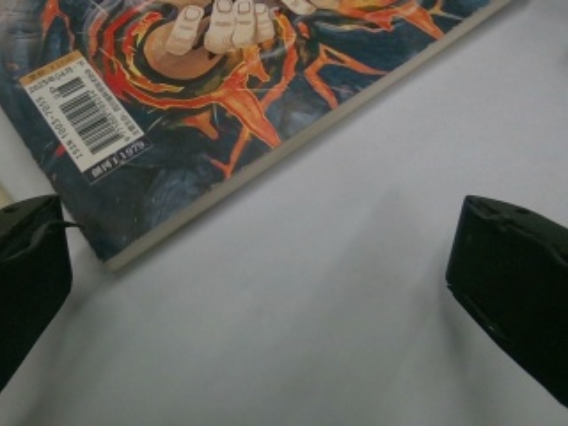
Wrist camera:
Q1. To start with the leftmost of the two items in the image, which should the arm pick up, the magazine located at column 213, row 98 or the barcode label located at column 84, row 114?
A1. the barcode label

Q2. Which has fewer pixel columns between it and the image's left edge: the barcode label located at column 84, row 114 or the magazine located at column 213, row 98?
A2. the barcode label

